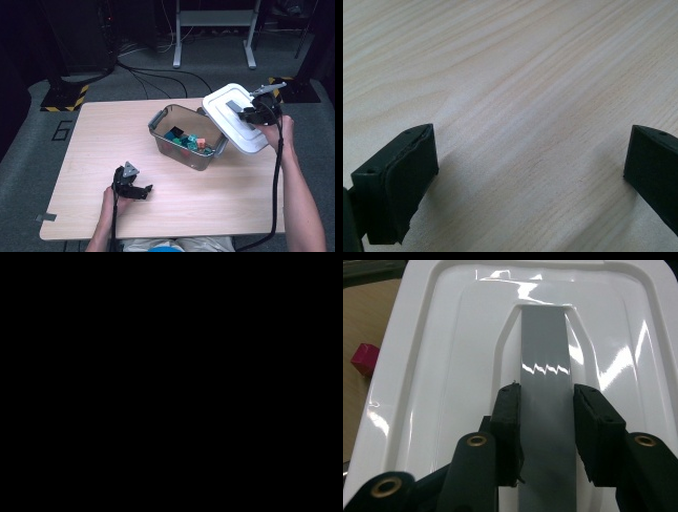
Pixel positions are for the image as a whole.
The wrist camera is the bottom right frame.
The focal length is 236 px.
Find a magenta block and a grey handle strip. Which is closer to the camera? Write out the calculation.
Magenta block: at (365, 359), depth: about 29.8 cm
Grey handle strip: at (543, 376), depth: about 11.3 cm
Comparison: 11.3 < 29.8
Closer: grey handle strip
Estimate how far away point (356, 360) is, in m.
0.294
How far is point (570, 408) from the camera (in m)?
0.103
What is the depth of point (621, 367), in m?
0.160
